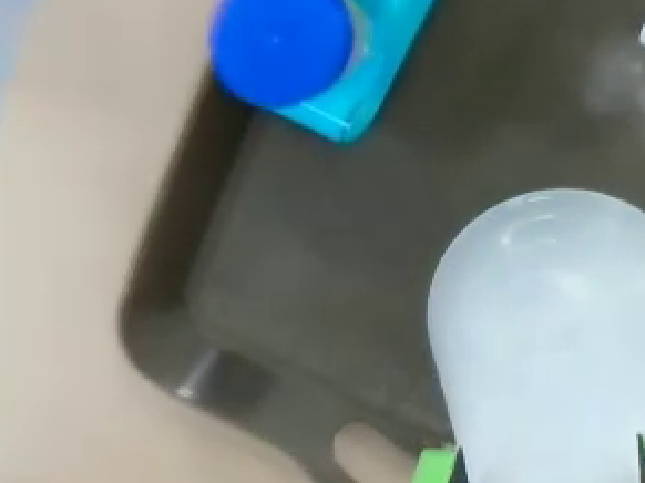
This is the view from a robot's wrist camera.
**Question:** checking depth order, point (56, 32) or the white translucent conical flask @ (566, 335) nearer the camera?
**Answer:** It's the white translucent conical flask @ (566, 335).

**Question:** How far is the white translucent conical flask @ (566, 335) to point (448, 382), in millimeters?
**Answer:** Just about 32 millimeters.

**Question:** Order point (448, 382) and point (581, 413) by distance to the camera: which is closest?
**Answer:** Point (581, 413) is closer.

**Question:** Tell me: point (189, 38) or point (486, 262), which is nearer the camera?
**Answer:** point (486, 262)

